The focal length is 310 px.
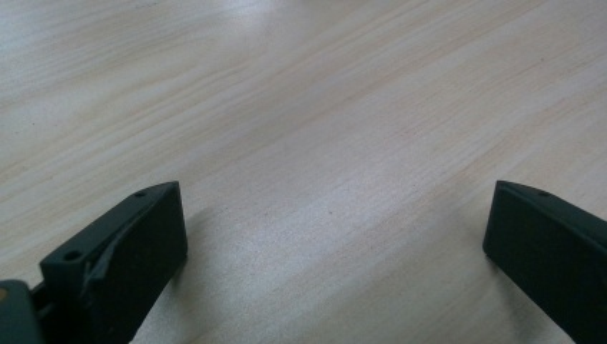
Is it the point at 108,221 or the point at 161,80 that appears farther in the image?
the point at 161,80

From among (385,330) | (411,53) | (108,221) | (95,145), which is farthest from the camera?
(411,53)

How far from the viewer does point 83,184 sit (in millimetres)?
111

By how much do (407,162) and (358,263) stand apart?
0.041 metres

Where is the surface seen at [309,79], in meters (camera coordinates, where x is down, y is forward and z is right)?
(-0.039, 0.131, 0.003)

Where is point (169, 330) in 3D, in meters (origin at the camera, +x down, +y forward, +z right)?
(0.046, 0.090, -0.039)

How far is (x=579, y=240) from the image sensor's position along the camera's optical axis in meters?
0.061

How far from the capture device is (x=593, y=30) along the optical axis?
14.4 cm

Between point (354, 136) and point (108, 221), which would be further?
point (354, 136)

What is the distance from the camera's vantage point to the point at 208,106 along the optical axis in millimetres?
125

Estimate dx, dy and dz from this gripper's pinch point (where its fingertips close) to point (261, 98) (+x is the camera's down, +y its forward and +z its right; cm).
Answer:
(-3.8, 1.3, -2.7)

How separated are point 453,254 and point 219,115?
9.8cm

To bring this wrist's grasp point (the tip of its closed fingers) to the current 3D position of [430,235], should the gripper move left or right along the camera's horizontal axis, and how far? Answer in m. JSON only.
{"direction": "right", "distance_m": 0.032}

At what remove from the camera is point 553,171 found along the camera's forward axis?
0.369 feet

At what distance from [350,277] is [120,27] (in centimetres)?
15.0

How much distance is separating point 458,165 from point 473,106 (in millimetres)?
29

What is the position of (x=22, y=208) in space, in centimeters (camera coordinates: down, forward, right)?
(1.3, 10.7, -9.7)

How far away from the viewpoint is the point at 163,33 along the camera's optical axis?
14.3 cm

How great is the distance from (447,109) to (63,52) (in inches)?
6.63

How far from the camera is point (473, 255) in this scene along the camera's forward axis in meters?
0.099

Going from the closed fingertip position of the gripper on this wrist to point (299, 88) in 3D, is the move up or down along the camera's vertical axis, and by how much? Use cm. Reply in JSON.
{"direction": "up", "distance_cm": 4.2}

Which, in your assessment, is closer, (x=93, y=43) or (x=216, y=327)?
(x=216, y=327)

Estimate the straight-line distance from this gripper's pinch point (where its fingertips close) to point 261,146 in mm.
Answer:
31

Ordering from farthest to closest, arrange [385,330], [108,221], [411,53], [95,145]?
1. [411,53]
2. [95,145]
3. [385,330]
4. [108,221]

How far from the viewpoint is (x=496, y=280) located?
96 mm

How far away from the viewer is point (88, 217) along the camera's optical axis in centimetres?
10.5

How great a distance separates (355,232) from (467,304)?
3.9 cm
